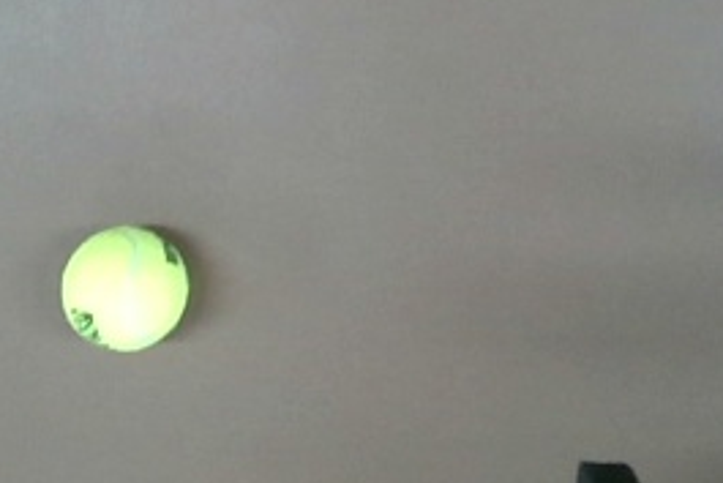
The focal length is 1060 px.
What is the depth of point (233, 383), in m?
0.62
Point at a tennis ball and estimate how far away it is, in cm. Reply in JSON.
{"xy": [124, 282], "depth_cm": 57.4}
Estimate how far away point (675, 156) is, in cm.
59.9
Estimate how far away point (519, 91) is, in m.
0.60
